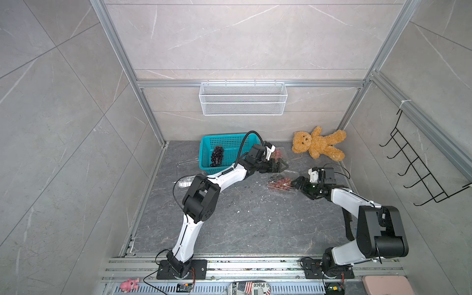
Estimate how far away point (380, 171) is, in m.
0.875
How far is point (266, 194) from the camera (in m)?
0.985
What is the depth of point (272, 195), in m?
0.979
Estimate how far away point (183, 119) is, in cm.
112.4
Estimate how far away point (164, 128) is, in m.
1.190
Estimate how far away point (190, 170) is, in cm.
108.0
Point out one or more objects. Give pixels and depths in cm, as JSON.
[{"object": "white wire mesh shelf", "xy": [215, 101], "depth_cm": 90.0}, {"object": "brown teddy bear", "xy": [315, 142], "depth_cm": 112.7}]
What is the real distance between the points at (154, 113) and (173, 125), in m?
0.127
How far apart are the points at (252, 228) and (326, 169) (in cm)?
44.0
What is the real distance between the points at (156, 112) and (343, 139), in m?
1.146
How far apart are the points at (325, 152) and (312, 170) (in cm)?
29.3
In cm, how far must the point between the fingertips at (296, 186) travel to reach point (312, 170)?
12.3
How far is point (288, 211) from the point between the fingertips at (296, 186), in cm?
13.3
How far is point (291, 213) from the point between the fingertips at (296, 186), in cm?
13.9
